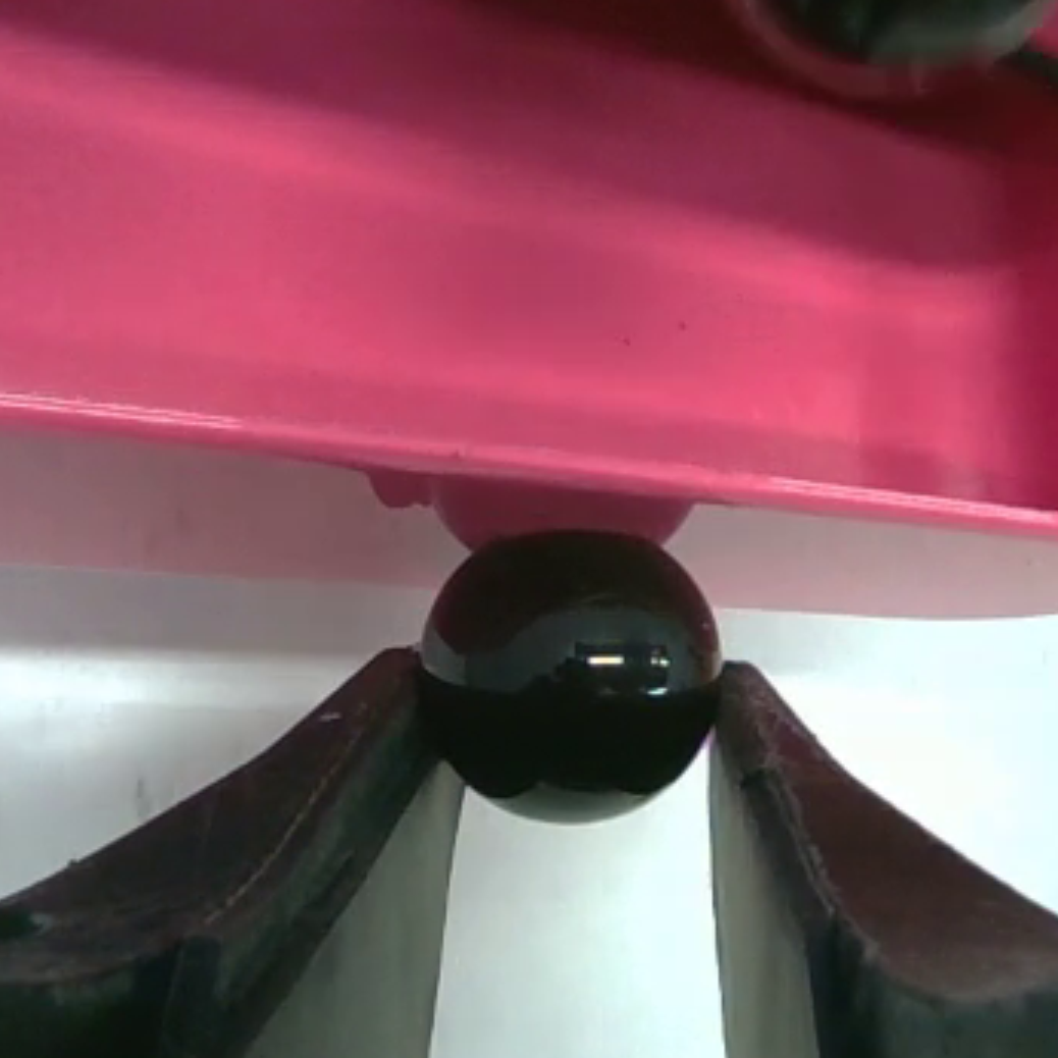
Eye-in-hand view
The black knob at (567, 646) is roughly 30 mm across.
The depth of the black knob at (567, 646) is 131 mm.
